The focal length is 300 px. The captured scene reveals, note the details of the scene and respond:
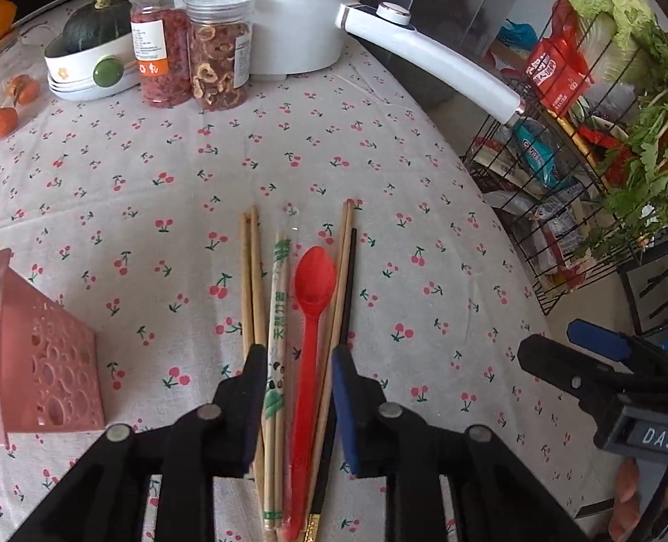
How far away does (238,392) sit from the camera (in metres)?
0.085

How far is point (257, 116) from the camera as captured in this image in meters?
0.259

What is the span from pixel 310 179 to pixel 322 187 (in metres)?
0.012

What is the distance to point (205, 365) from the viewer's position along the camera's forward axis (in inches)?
6.30

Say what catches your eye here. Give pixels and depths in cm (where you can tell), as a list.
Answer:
- red plastic spoon (312, 309): 18.9 cm
- long handle (430, 68): 24.3 cm
- squash (94, 27)
- black chopstick (348, 284): 20.6 cm
- pink perforated basket (17, 363)
- cherry-print tablecloth among wooden chopsticks (249, 284): 18.7 cm

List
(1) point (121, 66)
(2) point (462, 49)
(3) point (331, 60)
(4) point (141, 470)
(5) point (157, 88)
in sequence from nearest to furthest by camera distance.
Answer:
(4) point (141, 470) < (1) point (121, 66) < (5) point (157, 88) < (3) point (331, 60) < (2) point (462, 49)

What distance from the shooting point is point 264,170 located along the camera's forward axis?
0.233m

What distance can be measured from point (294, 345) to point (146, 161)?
19.3cm

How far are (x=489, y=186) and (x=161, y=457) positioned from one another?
51.4 centimetres

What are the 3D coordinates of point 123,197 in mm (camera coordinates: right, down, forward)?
(-162, -60, 189)

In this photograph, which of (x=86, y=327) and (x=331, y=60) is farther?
(x=331, y=60)

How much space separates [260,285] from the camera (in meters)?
0.188

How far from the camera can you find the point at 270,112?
26.6 centimetres

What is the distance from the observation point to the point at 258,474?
0.446 ft

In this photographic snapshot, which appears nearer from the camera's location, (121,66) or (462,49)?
(121,66)

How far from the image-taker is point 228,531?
0.118 metres

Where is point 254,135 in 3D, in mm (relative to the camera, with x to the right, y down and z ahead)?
(-68, -123, 246)

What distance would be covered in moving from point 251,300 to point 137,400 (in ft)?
0.318
